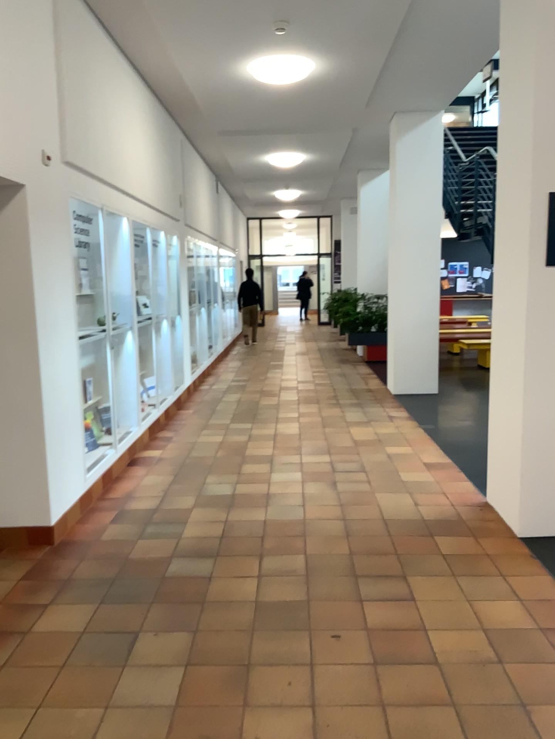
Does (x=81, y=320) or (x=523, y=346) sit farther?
(x=81, y=320)

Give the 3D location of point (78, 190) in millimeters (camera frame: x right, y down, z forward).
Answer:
(-1312, -1133, 4098)

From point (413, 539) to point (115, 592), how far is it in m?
1.68

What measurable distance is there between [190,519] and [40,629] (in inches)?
52.1

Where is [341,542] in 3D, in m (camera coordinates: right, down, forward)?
(0.38, 1.05, 3.58)

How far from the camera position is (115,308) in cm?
497

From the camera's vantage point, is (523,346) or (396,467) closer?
(523,346)

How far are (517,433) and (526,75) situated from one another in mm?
2039

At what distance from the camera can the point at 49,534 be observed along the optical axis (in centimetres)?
373

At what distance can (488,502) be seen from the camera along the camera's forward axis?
159 inches

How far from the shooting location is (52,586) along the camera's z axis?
3.13m

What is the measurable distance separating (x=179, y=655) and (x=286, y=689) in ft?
1.62

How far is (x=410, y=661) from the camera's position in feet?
8.11

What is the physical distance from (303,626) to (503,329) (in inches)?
85.3

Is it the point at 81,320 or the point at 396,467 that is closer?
the point at 81,320

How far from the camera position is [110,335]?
192 inches

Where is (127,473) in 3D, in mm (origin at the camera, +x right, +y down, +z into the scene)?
(-1178, 887, 4891)

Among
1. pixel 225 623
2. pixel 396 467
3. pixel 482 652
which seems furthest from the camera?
pixel 396 467

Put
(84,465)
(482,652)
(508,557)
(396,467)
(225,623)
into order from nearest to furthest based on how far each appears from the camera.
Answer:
1. (482,652)
2. (225,623)
3. (508,557)
4. (84,465)
5. (396,467)

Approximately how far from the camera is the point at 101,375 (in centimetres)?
475

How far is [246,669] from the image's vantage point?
244cm

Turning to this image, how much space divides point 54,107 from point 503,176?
2709 millimetres

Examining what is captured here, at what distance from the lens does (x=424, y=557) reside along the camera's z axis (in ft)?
11.1
